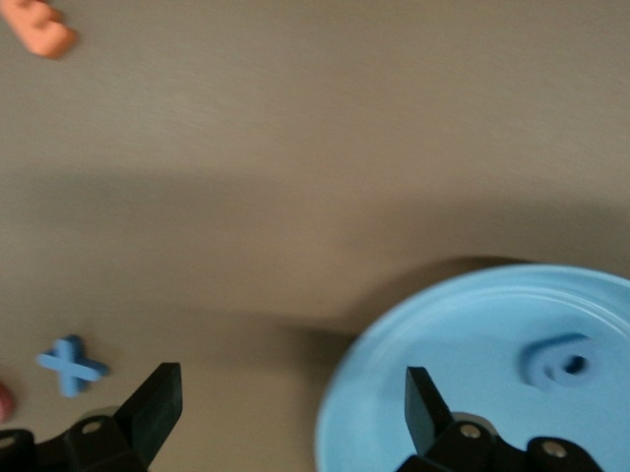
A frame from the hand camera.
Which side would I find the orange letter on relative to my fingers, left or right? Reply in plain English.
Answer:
The side of the gripper that the orange letter is on is the left.
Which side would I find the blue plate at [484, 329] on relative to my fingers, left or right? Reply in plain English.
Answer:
The side of the gripper that the blue plate is on is the right.
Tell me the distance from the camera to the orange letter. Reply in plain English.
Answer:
Looking through the camera, the orange letter is about 7.2 inches away.
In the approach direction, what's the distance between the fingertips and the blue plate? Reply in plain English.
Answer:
Along where the gripper points, the separation between its tips and the blue plate is 1.1 inches.
